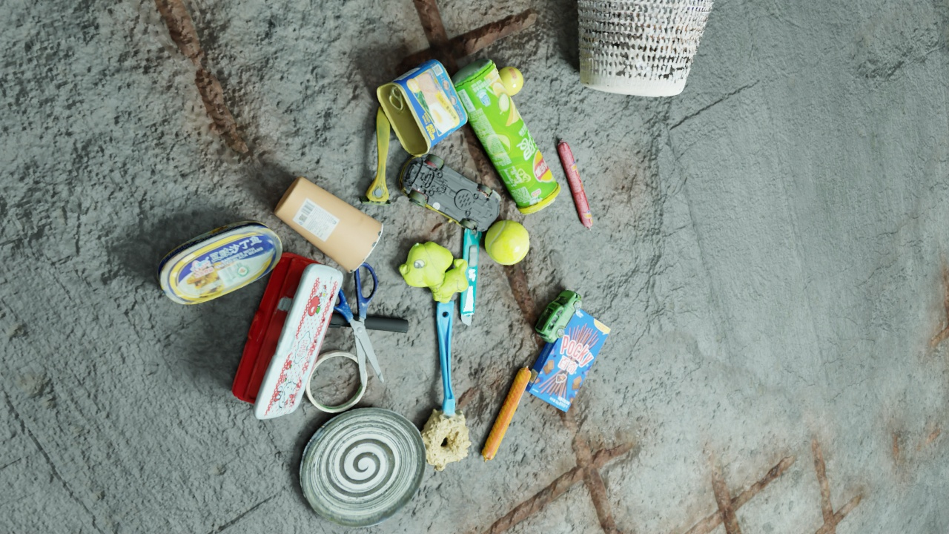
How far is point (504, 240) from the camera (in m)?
0.962
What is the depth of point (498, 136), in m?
0.926
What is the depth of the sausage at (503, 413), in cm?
106.6
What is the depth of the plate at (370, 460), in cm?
96.4
